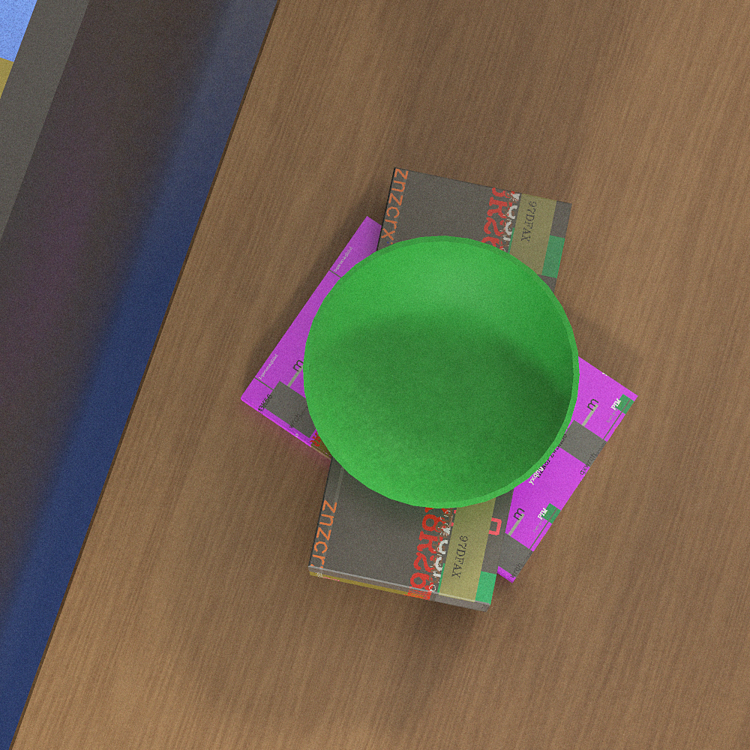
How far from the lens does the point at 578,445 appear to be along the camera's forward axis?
4.497ft

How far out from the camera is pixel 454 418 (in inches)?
51.91

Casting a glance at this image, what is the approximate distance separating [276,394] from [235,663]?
0.144m

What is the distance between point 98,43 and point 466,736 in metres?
0.458

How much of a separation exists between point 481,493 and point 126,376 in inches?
10.83

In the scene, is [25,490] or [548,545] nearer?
[25,490]

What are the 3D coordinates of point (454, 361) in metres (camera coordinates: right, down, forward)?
(0.041, -0.007, 1.323)

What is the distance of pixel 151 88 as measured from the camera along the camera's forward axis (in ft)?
4.071

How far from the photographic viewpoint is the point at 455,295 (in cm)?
132.4

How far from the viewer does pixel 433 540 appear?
4.305 ft

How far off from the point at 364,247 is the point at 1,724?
335 mm

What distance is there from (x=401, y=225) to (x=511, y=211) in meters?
0.057

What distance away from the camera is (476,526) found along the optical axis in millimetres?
1313

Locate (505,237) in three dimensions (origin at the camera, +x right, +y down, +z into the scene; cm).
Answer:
(6.8, -7.2, 133.8)

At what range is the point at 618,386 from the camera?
4.515 ft

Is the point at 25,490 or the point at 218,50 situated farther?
the point at 218,50

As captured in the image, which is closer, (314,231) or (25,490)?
(25,490)

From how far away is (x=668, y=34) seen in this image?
1.418 meters

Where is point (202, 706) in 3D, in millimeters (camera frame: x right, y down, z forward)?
(-91, 174, 1357)

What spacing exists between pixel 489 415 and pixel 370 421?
0.200ft

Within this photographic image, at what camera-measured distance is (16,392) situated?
115.6 cm
